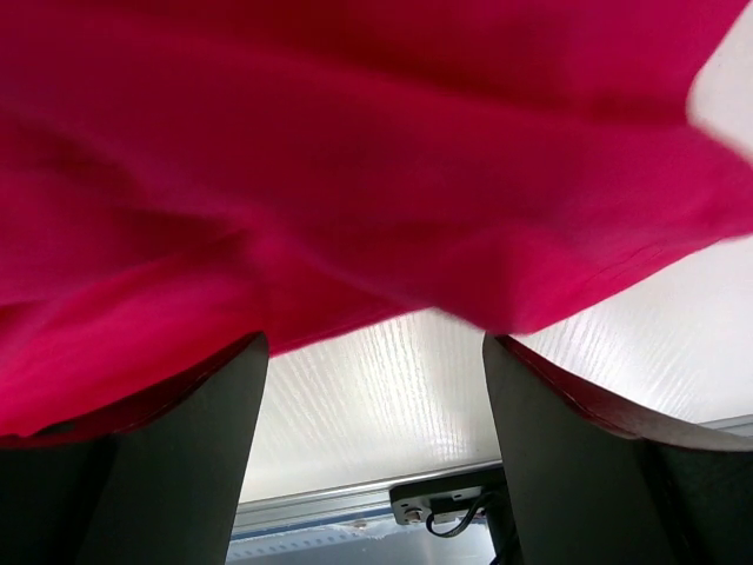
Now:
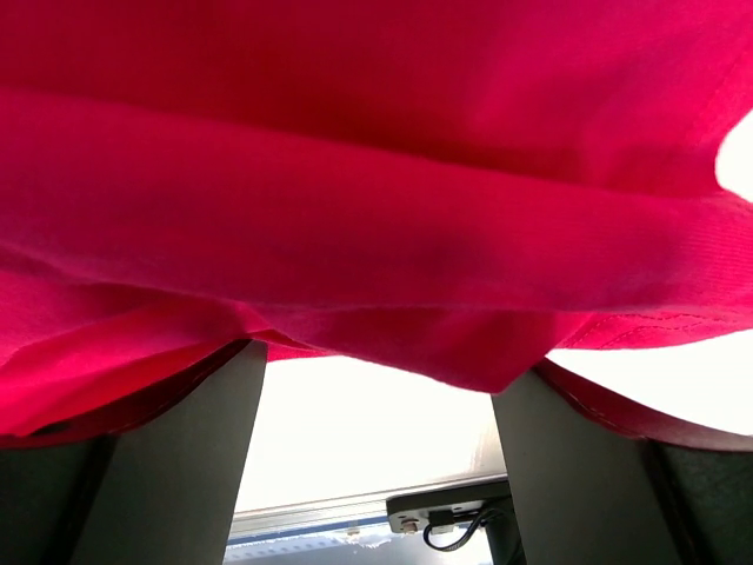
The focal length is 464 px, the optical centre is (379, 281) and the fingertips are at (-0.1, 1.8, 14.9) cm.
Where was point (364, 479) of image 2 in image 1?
[366, 465]
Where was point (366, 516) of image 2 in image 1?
[371, 507]
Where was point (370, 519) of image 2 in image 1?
[375, 511]
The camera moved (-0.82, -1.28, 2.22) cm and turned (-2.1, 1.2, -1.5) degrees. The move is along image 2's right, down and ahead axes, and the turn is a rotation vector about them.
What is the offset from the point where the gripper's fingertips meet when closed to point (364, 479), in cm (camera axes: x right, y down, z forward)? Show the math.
Match in image 1: (366, 465)
Lens distortion: small
Without the rotation = (366, 465) rotated by (2.1, -1.2, 1.5) degrees = (352, 445)
Parallax in y = 445 - 479 = -34 px
Pixels from centre = 445 - 281 = 164 px
Depth = (focal length × move down - pixels from centre × move ahead) / parallax = (464 × (-1.28) - 164 × 2.22) / (-34) = (-593.92 - 364.08) / (-34) = -958 / (-34) = 28.2 cm
Right of the camera ≈ -0.9 cm
Down from the camera ≈ 12.2 cm
Offset = (right, down, depth) - fingertips = (-0.9, 12.2, 28.2) - (-0.1, 1.8, 14.9) = (-0.8, 10.4, 13.3) cm
If I closed now, would that point be between the fingertips? no
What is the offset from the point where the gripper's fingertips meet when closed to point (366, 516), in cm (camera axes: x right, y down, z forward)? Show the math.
Match in image 1: (371, 507)
Lens distortion: small
Without the rotation = (371, 507) rotated by (2.1, -1.2, 1.5) degrees = (356, 486)
Parallax in y = 486 - 516 = -30 px
Pixels from centre = 486 - 281 = 205 px
Depth = (focal length × move down - pixels from centre × move ahead) / parallax = (464 × (-1.28) - 205 × 2.22) / (-30) = (-593.92 - 455.1) / (-30) = -1049.02 / (-30) = 35.0 cm
Right of the camera ≈ -1.0 cm
Down from the camera ≈ 17.9 cm
Offset = (right, down, depth) - fingertips = (-1.0, 17.9, 35.0) - (-0.1, 1.8, 14.9) = (-0.9, 16.1, 20.1) cm
If I closed now, would that point be between the fingertips? no
